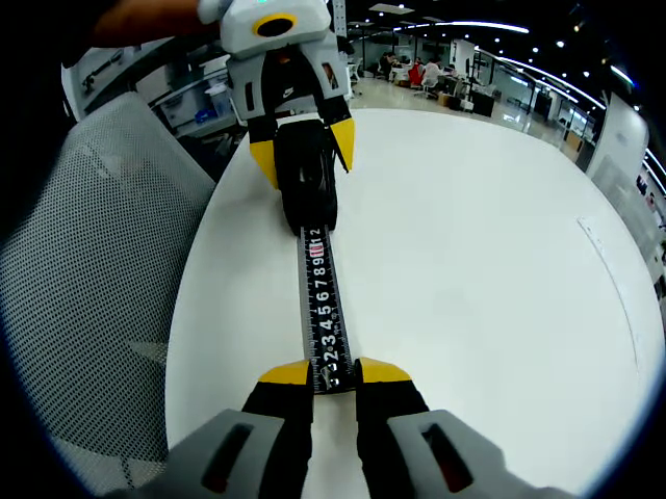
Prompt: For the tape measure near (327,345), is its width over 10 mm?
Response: Yes

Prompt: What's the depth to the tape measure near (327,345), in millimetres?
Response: About 123 mm

